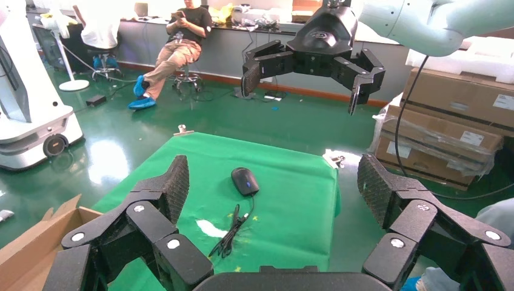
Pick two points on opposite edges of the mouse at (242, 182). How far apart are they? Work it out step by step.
True size: about 6.3 cm
Endpoints: (236, 187), (254, 176)
Size in the image = sqrt((254 - 236)^2 + (187 - 176)^2) = 21 px
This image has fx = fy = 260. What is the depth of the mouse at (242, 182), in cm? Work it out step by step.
Distance = focal length * true size / size in the image = 260 * 6.3 / 21 = 78.0 cm
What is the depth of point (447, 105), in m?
1.57
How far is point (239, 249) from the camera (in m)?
0.59
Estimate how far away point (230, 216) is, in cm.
67.4
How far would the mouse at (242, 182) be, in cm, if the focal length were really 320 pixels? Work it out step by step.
Distance = focal length * true size / size in the image = 320 * 6.3 / 21 = 96.0 cm
